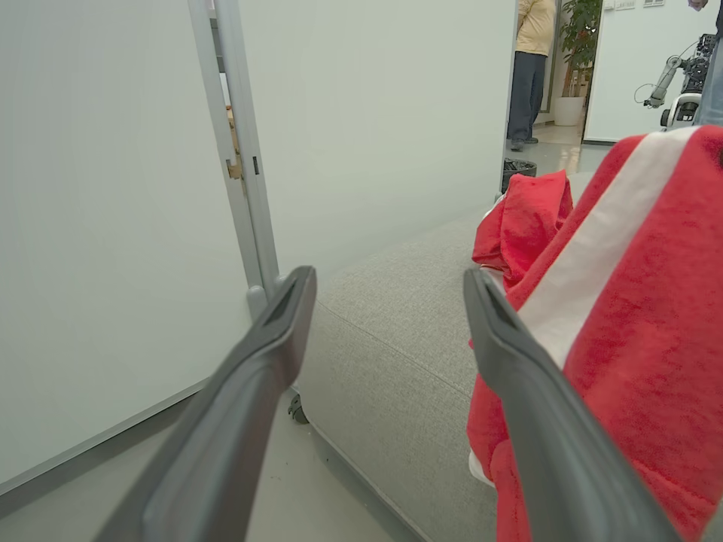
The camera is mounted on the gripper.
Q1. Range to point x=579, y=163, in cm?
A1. Approx. 271.6 cm

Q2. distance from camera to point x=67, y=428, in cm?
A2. Approx. 63.0 cm

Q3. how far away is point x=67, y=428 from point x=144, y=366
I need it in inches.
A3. Approx. 5.8 in

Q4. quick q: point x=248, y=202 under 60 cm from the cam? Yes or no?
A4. No

